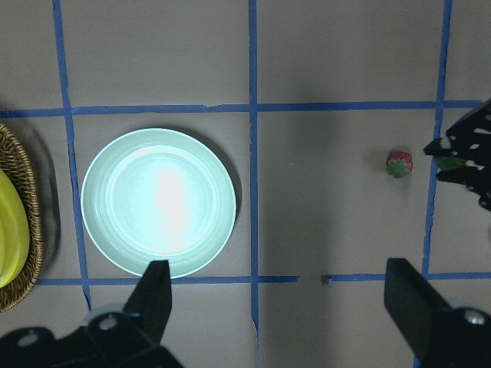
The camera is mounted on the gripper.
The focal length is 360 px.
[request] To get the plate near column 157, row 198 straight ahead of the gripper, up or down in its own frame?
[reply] Down
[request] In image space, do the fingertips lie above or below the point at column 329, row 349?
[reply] Above
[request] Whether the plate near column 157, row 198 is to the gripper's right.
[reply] No
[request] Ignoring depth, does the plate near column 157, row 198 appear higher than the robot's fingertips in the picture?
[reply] Yes
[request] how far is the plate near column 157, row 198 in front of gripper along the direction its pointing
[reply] 309 millimetres
